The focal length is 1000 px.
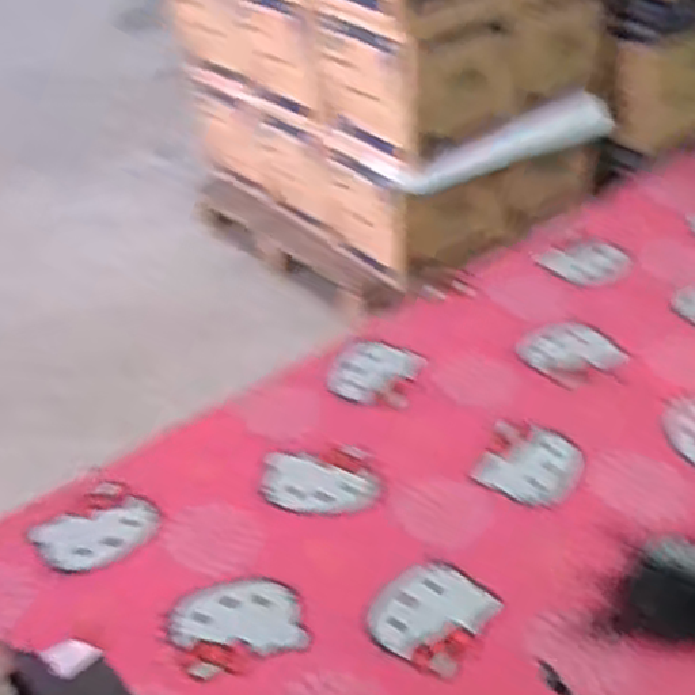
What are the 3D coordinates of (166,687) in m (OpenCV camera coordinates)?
(-0.109, 0.206, 0.599)

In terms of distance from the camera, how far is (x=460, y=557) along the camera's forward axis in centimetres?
66.3

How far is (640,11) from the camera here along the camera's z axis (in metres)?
2.460

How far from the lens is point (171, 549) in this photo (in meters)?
0.688

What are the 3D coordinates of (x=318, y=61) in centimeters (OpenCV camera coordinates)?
(-6.5, -68.5, 249.0)

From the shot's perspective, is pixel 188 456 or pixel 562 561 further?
pixel 188 456

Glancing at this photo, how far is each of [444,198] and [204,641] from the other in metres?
2.234

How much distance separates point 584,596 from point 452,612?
8.6 centimetres

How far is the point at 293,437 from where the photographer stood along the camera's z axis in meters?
0.769

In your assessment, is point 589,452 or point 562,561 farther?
point 589,452

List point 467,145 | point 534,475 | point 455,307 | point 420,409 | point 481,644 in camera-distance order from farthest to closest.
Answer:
point 467,145, point 455,307, point 420,409, point 534,475, point 481,644

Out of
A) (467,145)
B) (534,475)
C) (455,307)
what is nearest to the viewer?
(534,475)

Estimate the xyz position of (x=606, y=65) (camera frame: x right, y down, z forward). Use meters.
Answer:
(0.654, -0.705, 2.534)

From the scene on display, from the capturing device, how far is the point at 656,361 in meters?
0.829

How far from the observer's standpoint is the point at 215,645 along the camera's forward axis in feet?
2.041

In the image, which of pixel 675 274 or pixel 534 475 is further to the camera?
pixel 675 274

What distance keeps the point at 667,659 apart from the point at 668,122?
2.287m

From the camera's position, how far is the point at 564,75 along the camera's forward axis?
2.494 meters

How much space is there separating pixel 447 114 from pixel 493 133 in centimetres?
16.5

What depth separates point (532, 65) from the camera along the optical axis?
2.414 meters

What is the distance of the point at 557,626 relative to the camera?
23.87 inches

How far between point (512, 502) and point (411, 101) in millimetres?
1629

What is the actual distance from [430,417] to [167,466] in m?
0.209
